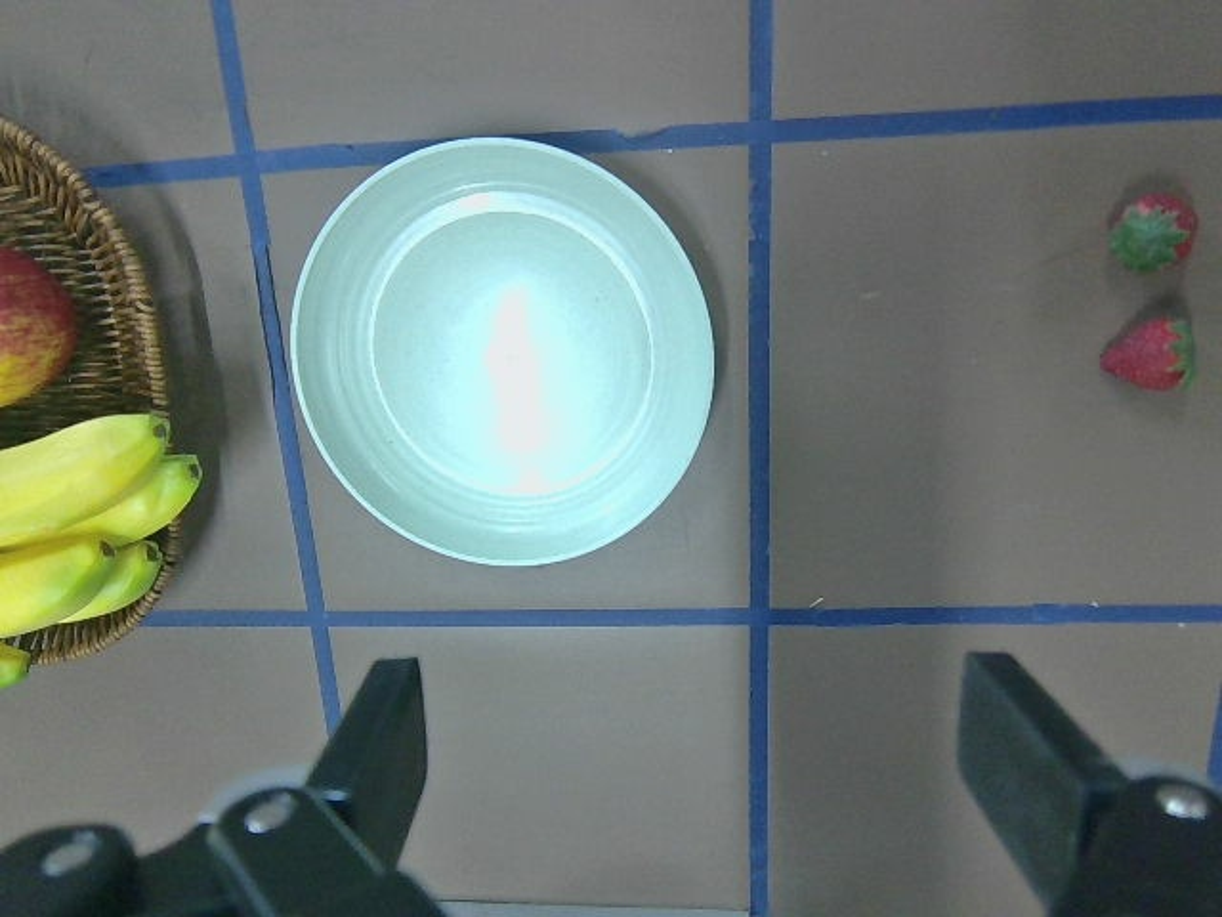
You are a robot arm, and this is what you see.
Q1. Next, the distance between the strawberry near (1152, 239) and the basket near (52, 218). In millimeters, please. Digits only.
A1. 497

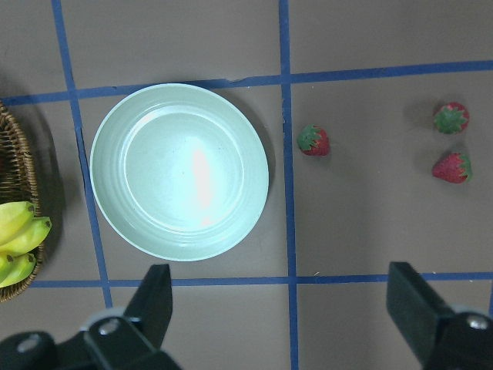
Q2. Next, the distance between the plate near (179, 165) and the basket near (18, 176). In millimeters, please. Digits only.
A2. 193

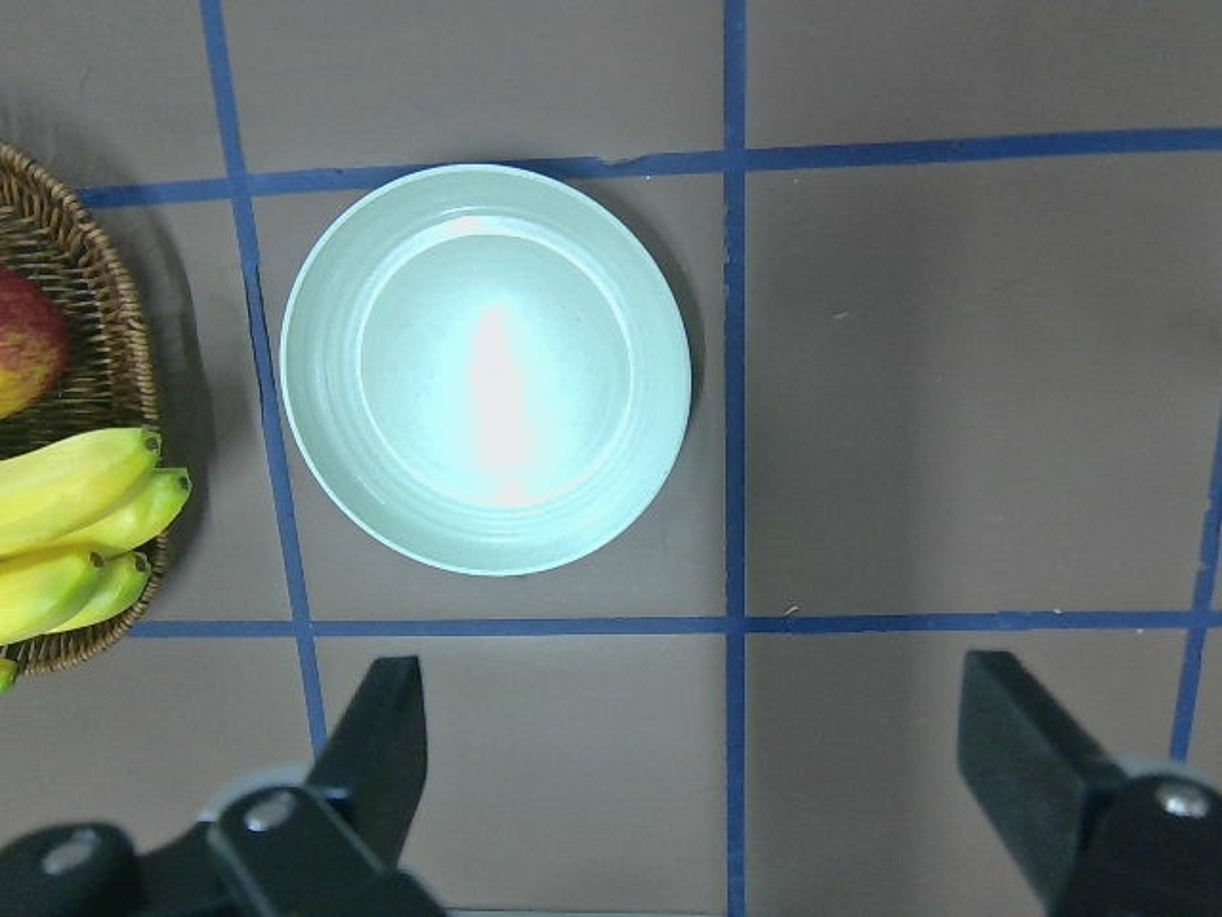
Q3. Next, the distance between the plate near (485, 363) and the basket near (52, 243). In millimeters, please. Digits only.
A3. 221

